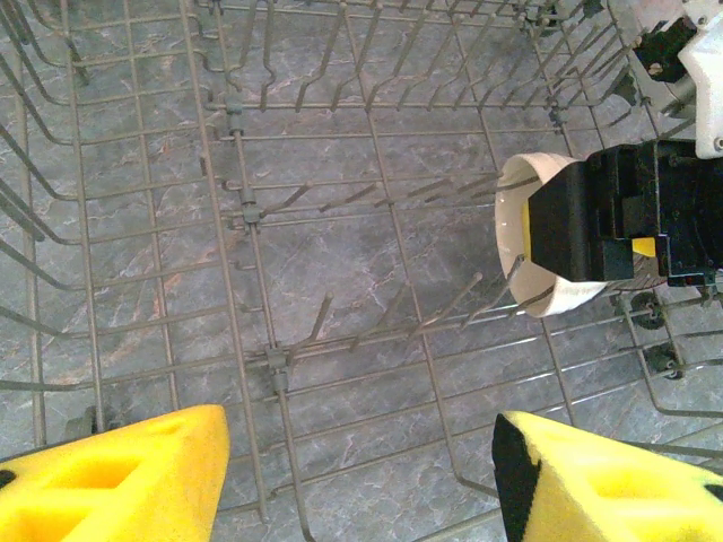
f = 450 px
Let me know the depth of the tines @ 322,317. 33.3 cm
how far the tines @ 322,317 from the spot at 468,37 34.9 cm
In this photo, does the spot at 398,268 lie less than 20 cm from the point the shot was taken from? nope
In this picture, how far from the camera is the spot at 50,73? 32.9 cm
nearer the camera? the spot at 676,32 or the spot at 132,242 the spot at 676,32
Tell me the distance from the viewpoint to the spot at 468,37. 47.2 cm
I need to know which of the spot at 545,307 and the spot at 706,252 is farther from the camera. the spot at 545,307
